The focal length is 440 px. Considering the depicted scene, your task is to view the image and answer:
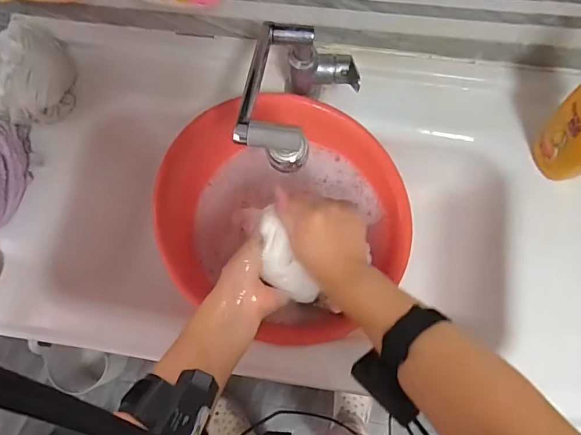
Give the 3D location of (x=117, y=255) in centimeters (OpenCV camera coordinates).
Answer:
(-29.3, 6.4, 73.5)

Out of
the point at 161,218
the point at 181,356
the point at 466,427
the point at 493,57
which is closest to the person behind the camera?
the point at 466,427

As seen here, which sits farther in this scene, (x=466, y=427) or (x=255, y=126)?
(x=255, y=126)

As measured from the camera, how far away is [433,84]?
27.40 inches

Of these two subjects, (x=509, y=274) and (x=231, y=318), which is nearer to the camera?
(x=231, y=318)

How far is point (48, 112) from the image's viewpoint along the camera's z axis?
27.11 inches

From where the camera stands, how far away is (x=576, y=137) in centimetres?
54.7

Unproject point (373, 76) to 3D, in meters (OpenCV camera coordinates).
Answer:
(0.135, -0.230, 0.710)

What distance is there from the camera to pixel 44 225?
0.665 m

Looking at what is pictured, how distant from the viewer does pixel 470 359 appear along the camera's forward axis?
34.6 cm

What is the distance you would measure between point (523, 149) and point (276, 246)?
1.395 ft

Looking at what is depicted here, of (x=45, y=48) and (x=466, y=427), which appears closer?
(x=466, y=427)

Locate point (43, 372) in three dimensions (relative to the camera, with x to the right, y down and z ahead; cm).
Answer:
(-69.9, 43.8, 122.7)

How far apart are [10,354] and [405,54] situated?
1.178 meters

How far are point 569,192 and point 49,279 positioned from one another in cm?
77.8

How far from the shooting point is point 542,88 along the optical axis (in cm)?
69.3

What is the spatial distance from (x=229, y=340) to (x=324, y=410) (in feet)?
3.315

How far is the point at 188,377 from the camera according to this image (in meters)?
0.337

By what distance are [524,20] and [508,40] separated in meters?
0.034

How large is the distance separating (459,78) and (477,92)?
3.4cm

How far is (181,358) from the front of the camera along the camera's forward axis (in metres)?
0.394

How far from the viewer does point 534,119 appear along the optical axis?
27.81 inches

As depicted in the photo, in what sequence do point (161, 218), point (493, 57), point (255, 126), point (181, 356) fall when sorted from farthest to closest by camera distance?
point (493, 57)
point (161, 218)
point (255, 126)
point (181, 356)
